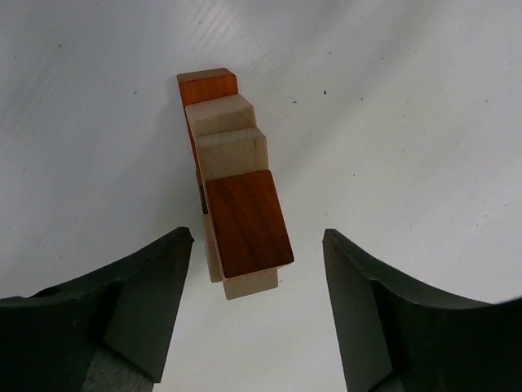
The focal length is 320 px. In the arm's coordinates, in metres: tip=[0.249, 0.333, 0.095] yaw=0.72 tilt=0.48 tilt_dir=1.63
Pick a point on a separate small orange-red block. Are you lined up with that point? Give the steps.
Separate small orange-red block: pixel (253, 241)
Spot straight below the gripper: (255, 234)
Offset right in the image ~ -0.005 m
Offset up in the image ~ 0.008 m, ignoring height (the point only appears below the landing spot because of the viewpoint)
Image right, in the arm's axes = (cos(yaw), sin(yaw)) = (cos(0.72), sin(0.72)) = (0.752, 0.659)
Image up, in the arm's axes = (-sin(yaw), cos(yaw)) = (-0.659, 0.752)
Move = offset right * image right + offset up * image up = -0.005 * (0.752, 0.659) + 0.008 * (-0.659, 0.752) = (-0.009, 0.003) m
New position = tip + move = (0.249, 0.333) + (-0.009, 0.003) = (0.240, 0.336) m
Length of the move = sqrt((-0.009)**2 + 0.003**2) = 0.009 m
Lined up (within 0.02 m)? 0.009 < 0.02, so yes
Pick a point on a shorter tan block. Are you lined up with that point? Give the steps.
Shorter tan block: pixel (247, 285)
Spot straight below the gripper: (255, 234)
Offset right in the image ~ -0.003 m
Offset up in the image ~ -0.037 m
Image right, in the arm's axes = (cos(yaw), sin(yaw)) = (cos(0.72), sin(0.72)) = (0.752, 0.659)
Image up, in the arm's axes = (-sin(yaw), cos(yaw)) = (-0.659, 0.752)
Move = offset right * image right + offset up * image up = -0.003 * (0.752, 0.659) + (-0.037) * (-0.659, 0.752) = (0.022, -0.030) m
New position = tip + move = (0.249, 0.333) + (0.022, -0.030) = (0.271, 0.303) m
Length of the move = sqrt(0.022**2 + (-0.030)**2) = 0.037 m
Lined up (within 0.02 m)? 0.037 >= 0.02, so no
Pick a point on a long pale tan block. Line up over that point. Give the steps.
Long pale tan block: pixel (227, 113)
Spot straight below the gripper: (255, 234)
Offset right in the image ~ -0.005 m
Offset up in the image ~ 0.050 m
Image right, in the arm's axes = (cos(yaw), sin(yaw)) = (cos(0.72), sin(0.72)) = (0.752, 0.659)
Image up, in the arm's axes = (-sin(yaw), cos(yaw)) = (-0.659, 0.752)
Move = offset right * image right + offset up * image up = -0.005 * (0.752, 0.659) + 0.050 * (-0.659, 0.752) = (-0.037, 0.034) m
New position = tip + move = (0.249, 0.333) + (-0.037, 0.034) = (0.212, 0.367) m
Length of the move = sqrt((-0.037)**2 + 0.034**2) = 0.050 m
Already lined up (within 0.02 m)? 0.050 >= 0.02, so no
